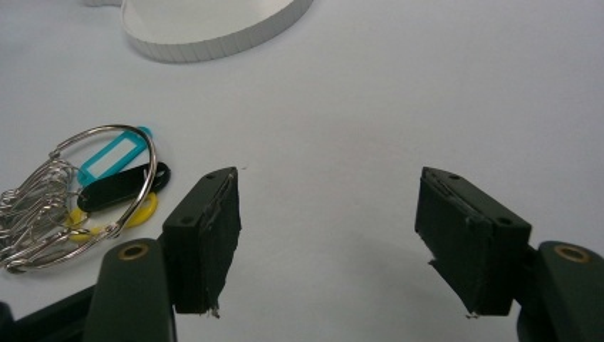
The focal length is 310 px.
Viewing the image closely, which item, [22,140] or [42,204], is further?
[22,140]

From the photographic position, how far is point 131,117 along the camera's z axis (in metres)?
0.205

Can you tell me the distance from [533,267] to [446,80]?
0.142 metres

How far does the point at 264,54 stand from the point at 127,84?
0.103m

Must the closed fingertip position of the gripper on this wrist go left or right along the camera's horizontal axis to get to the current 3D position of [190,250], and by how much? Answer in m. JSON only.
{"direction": "left", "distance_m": 0.033}

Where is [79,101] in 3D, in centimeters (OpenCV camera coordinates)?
(-16.1, -5.0, 22.3)

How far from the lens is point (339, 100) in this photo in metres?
0.184

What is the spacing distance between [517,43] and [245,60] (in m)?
0.175

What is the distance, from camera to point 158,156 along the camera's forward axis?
181 millimetres

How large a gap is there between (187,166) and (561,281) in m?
0.164

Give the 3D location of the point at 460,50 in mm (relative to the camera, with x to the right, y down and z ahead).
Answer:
(100, -75, 192)

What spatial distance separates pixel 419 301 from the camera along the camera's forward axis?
0.119m

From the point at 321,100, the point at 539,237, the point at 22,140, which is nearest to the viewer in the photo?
the point at 539,237

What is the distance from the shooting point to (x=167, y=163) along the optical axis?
0.177 m

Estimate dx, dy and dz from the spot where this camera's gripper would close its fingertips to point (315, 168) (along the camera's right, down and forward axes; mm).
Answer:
(-2, -7, 47)

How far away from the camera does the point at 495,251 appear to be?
0.214 feet

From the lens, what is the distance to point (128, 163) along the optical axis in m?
0.180

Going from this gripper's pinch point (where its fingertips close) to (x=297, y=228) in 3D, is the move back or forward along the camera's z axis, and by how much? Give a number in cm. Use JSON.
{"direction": "forward", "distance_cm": 3.0}

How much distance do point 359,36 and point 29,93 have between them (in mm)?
256

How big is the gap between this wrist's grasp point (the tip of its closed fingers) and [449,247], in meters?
0.046

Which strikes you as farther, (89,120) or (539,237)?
(89,120)

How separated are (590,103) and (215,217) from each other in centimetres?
19.2

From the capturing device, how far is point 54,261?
0.147 m

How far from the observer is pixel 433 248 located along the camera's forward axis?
88 mm

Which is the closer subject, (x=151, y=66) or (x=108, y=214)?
(x=108, y=214)

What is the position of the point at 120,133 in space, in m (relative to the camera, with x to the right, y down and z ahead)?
(-0.116, -0.024, 0.197)

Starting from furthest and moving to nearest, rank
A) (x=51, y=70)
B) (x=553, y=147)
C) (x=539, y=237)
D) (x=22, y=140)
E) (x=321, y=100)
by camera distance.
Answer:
1. (x=51, y=70)
2. (x=22, y=140)
3. (x=321, y=100)
4. (x=553, y=147)
5. (x=539, y=237)
